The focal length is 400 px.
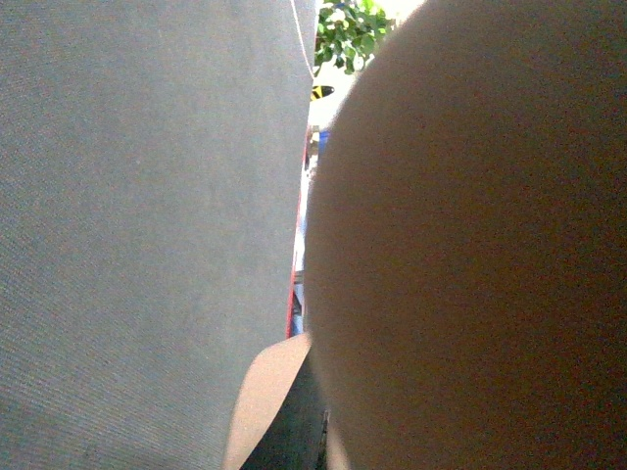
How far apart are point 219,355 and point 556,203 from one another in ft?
1.250

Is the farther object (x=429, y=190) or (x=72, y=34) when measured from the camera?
(x=72, y=34)

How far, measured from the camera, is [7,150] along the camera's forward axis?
0.717 feet

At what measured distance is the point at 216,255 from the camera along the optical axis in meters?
0.399

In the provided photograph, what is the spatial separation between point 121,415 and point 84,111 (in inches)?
7.80

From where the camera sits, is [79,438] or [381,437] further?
[79,438]

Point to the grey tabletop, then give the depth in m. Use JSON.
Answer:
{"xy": [148, 216], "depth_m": 0.295}

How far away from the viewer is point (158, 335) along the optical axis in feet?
0.948

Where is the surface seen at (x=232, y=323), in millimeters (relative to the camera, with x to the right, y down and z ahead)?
(-95, 85, 420)

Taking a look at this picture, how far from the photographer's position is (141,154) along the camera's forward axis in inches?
11.48

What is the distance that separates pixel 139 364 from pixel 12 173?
0.458 ft

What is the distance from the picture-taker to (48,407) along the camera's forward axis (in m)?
0.197

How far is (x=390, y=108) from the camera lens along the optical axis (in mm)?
55

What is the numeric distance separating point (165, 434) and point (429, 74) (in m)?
0.300

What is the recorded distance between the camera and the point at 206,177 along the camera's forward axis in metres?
0.398

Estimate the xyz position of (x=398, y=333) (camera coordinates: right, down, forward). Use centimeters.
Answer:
(1.0, 1.1, 5.0)

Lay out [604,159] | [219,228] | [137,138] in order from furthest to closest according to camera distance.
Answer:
[219,228] > [137,138] > [604,159]

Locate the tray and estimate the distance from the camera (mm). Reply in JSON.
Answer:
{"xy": [470, 255], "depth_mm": 46}

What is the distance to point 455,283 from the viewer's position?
0.047m
